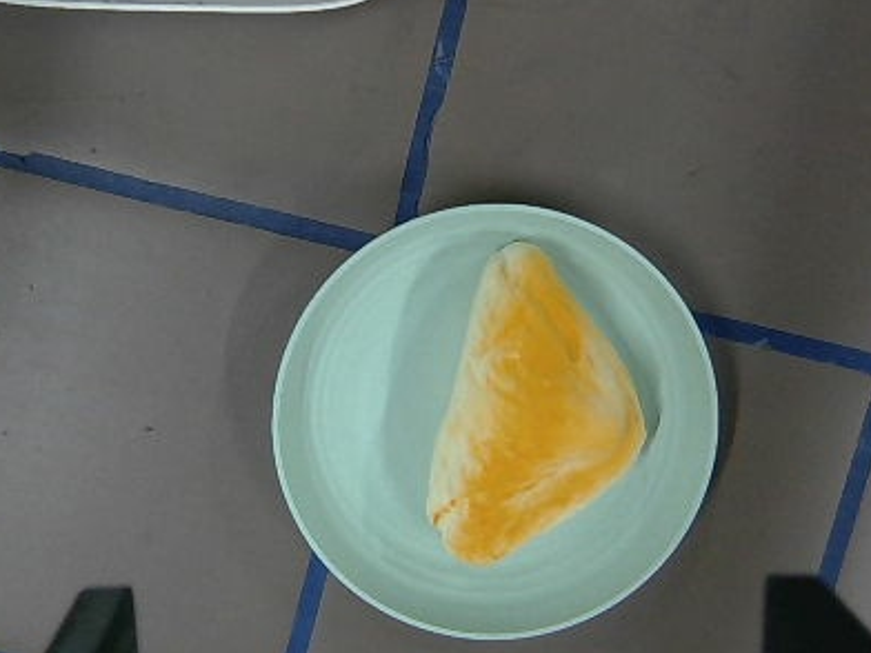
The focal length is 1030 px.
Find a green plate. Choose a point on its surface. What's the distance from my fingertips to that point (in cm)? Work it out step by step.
Where the fingertips would meet: pixel (445, 610), depth ≈ 16.0 cm
Green plate: pixel (374, 347), depth ≈ 47.3 cm
Forward = object depth - fingertip depth = 47.3 - 16.0 = 31.3 cm
Right of the fingertips ≈ -1.1 cm
Down from the fingertips ≈ -0.3 cm
Straight-line distance = sqrt(forward^2 + right^2 + down^2) = sqrt(31.3^2 + (-1.1)^2 + (-0.3)^2) = 31.3 cm
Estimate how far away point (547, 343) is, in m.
0.440
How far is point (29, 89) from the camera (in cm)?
47.0
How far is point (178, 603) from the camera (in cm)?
49.1
